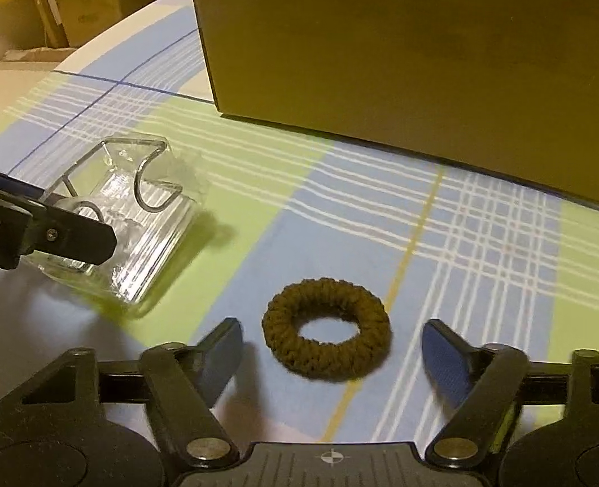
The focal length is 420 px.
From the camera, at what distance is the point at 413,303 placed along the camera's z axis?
0.179 m

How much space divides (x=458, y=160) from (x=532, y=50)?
0.271ft

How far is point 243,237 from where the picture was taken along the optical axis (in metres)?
0.211

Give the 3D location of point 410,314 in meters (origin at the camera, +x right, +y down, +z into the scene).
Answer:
(0.047, 0.031, 0.176)

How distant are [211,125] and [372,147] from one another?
0.110 meters

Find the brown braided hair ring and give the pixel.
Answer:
(327, 330)

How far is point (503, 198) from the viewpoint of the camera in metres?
0.216

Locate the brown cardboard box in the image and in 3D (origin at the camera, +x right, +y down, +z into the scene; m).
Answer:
(446,61), at (0.071, -0.089, 0.185)

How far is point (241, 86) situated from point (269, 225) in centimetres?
9.9

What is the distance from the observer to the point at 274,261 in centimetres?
19.9

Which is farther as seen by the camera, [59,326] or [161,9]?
[161,9]

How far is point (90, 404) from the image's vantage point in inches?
2.64

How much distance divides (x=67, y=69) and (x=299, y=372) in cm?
40.0

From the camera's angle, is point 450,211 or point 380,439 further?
point 450,211

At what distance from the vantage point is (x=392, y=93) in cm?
21.4

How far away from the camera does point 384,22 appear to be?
0.183 m

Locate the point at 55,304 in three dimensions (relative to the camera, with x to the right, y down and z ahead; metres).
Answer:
(-0.124, 0.032, 0.188)

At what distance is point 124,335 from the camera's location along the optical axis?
0.177 metres

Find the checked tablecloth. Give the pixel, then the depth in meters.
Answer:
[502, 287], 0.179 meters

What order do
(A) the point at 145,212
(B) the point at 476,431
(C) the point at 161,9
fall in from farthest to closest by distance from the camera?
1. (C) the point at 161,9
2. (A) the point at 145,212
3. (B) the point at 476,431
